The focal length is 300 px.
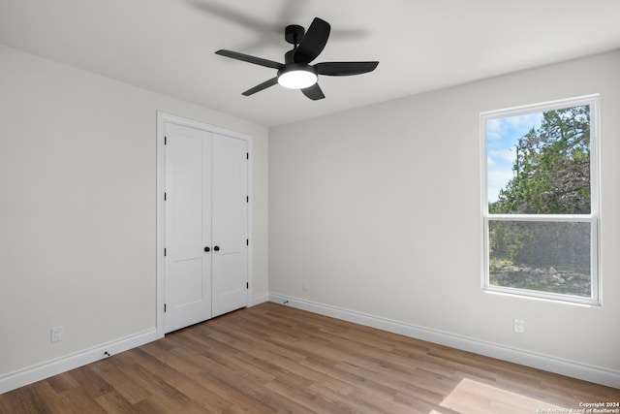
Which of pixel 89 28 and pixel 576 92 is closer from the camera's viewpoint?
pixel 89 28

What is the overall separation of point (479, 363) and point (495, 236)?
47.0 inches

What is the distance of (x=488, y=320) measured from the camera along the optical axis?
2.92m

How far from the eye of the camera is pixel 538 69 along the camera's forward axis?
272 cm

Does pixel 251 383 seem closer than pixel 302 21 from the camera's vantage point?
No

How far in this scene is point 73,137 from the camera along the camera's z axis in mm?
2750

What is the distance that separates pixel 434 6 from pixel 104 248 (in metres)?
3.41

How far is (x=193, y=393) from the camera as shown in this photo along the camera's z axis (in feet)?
7.68

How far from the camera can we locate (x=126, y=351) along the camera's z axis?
3.02 m

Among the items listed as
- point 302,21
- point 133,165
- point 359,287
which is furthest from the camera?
point 359,287

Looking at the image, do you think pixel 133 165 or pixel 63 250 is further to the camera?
pixel 133 165

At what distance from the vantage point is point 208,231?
12.8 feet

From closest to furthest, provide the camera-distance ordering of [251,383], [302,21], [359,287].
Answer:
[302,21]
[251,383]
[359,287]

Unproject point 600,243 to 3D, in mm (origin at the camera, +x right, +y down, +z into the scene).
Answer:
(2367, 300, 2473)

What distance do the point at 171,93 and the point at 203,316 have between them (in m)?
2.69

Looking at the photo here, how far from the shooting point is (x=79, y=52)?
250 centimetres

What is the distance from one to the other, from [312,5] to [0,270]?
3019 millimetres

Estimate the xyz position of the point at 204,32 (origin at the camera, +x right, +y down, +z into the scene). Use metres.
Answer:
(-0.77, -1.28, 2.22)

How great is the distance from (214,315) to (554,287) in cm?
370

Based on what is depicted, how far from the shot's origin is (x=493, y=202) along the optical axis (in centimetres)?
301

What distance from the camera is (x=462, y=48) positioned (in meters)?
2.42

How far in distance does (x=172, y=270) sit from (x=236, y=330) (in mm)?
1014

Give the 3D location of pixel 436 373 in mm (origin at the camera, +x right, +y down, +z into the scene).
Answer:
(1084, 1428, 2598)
